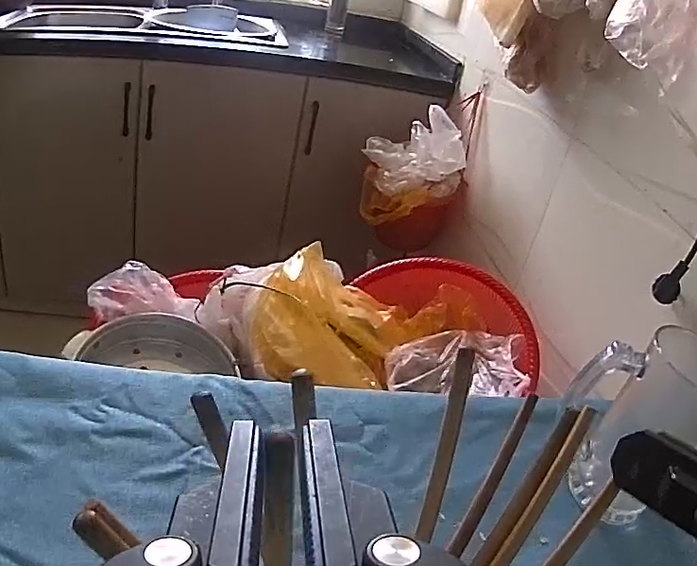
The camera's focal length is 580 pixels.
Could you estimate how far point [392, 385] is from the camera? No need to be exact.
Point [392, 385] sits about 78 cm away.

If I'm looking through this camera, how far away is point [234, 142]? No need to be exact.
Depth: 128 cm.

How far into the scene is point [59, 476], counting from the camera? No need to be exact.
Its depth is about 34 cm.

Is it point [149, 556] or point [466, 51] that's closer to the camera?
The closer one is point [149, 556].

